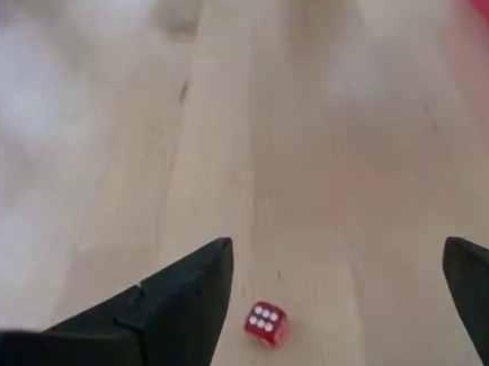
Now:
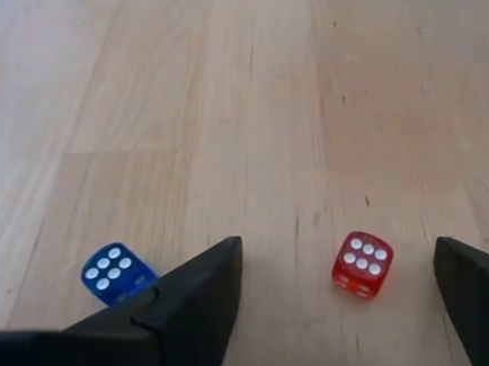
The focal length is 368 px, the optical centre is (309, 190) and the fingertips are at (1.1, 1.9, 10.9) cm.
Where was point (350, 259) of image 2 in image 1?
[253, 321]
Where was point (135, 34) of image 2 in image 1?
[128, 154]
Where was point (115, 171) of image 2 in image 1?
[109, 263]
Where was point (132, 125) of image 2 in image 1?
[122, 226]
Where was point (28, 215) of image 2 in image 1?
[52, 300]
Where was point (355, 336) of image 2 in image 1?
out of view
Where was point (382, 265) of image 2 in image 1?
[274, 323]
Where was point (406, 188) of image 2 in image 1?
[305, 263]
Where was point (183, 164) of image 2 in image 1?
[155, 256]
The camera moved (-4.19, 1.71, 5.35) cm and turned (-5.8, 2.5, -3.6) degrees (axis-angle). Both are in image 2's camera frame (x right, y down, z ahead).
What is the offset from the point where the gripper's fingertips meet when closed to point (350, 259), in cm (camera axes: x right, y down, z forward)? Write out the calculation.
Match in image 1: (253, 321)
Lens distortion: small
With the camera's turn undone = (253, 321) rotated by (5.8, -2.5, 3.6) degrees = (232, 277)
Parallax in x = 232 − 350 = -118 px
Pixels from centre = 232 − 309 = -77 px
Depth = (focal length × move right − pixels from centre × move ahead) / parallax = (368 × (-4.19) − (-77) × 5.35) / (-118) = (-1541.92 − (-411.95)) / (-118) = -1129.97 / (-118) = 9.6 cm
Right of the camera = (x − centre x) × depth / focal length = (350 − 309) × 9.6 / 368 = 1.1 cm
Down from the camera = (y − centre y) × depth / focal length = (259 − 190) × 9.6 / 368 = 1.8 cm
From the fingertips = (right, down, depth) − fingertips = (1.1, 1.8, 9.6) − (1.1, 1.9, 10.9) = (0.0, -0.1, -1.3) cm
Would closing now pinch that exact spot? yes
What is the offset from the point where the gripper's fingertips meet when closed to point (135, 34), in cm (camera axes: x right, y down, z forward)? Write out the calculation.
Match in image 1: (128, 154)
Lens distortion: small
With the camera's turn undone = (128, 154) rotated by (5.8, -2.5, 3.6) degrees = (108, 102)
Parallax in y = 102 − 34 = 68 px
Pixels from centre = 102 − 190 = -88 px
Depth = (focal length × move down − pixels from centre × move ahead) / parallax = (368 × 1.71 − (-88) × 5.35) / 68 = (629.28 − (-470.8)) / 68 = 1100.08 / 68 = 16.2 cm
Right of the camera = (x − centre x) × depth / focal length = (135 − 309) × 16.2 / 368 = -7.7 cm
Down from the camera = (y − centre y) × depth / focal length = (34 − 190) × 16.2 / 368 = -6.9 cm
From the fingertips = (right, down, depth) − fingertips = (-7.7, -6.9, 16.2) − (1.1, 1.9, 10.9) = (-8.8, -8.8, 5.3) cm
Would closing now pinch that exact spot? no
